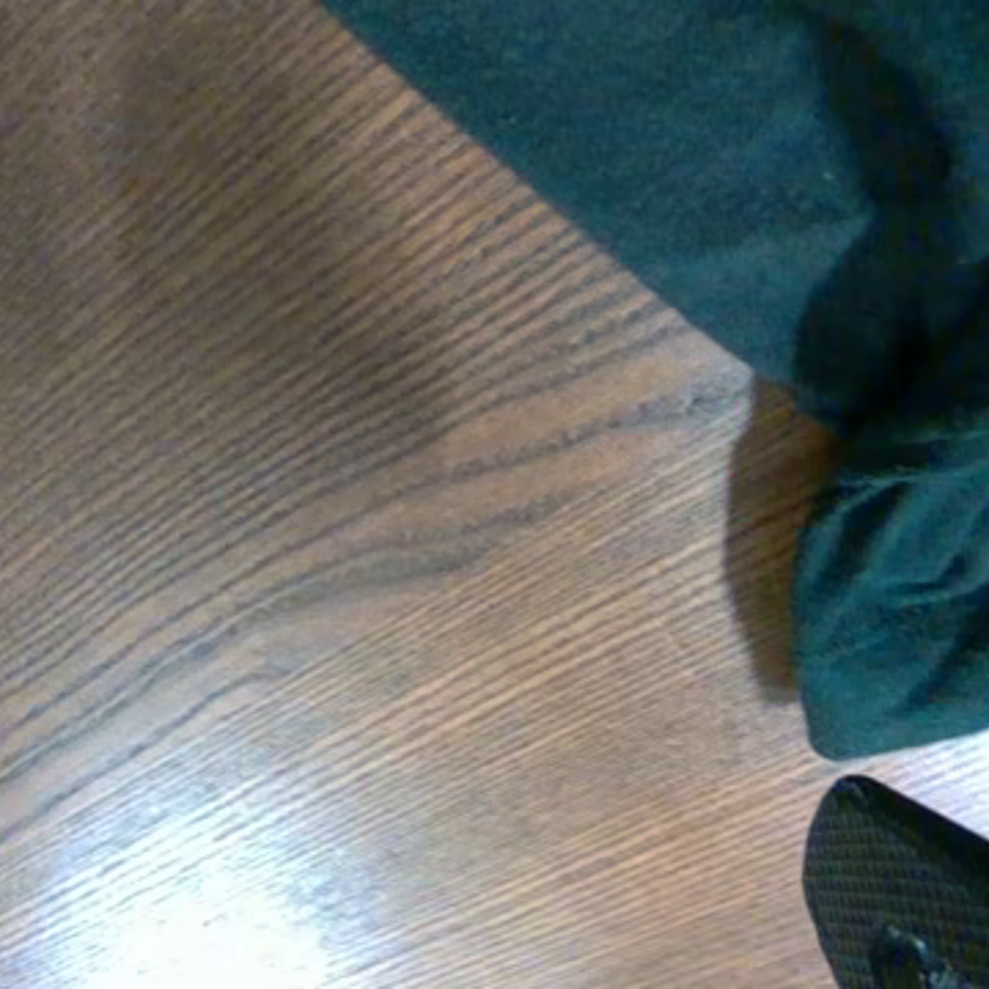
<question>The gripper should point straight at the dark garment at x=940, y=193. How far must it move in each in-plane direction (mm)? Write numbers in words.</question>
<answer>Sixty-nine millimetres to the right, then fifty-nine millimetres up.</answer>
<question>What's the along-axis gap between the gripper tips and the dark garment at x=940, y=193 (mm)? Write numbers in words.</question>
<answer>Forty-six millimetres.</answer>
